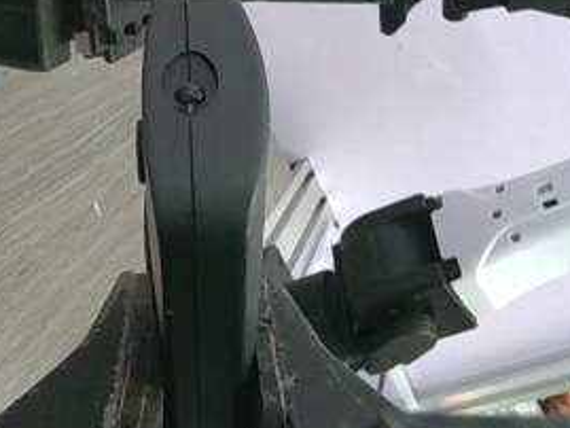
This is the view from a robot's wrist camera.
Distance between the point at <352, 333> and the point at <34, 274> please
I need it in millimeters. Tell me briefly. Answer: Approximately 208 millimetres.
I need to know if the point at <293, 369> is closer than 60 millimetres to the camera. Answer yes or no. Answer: no
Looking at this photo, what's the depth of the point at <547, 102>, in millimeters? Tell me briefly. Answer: Depth: 793 millimetres.
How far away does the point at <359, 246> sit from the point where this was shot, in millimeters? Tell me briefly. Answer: 512 millimetres or so.
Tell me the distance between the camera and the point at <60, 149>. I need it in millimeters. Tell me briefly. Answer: That's 432 millimetres.
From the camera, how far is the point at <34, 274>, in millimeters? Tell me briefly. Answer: Depth: 375 millimetres.
